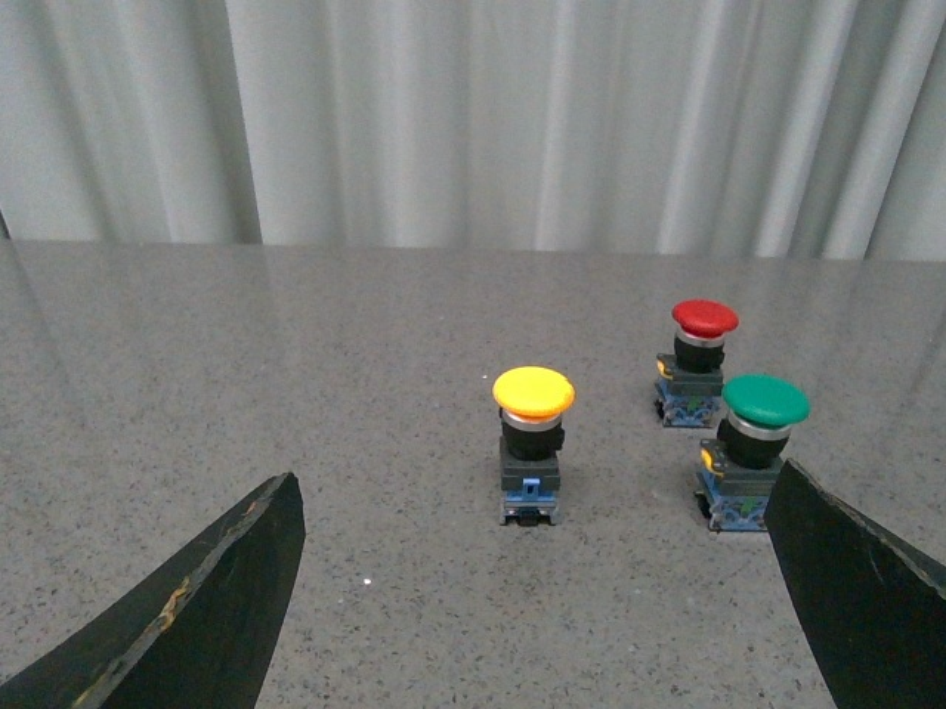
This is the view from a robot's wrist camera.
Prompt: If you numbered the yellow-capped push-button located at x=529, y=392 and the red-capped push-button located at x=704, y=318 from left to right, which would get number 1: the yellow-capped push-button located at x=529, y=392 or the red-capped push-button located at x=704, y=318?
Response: the yellow-capped push-button

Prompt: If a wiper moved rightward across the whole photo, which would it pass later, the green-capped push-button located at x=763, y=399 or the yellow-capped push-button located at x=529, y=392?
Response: the green-capped push-button

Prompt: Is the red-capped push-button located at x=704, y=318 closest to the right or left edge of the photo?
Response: right

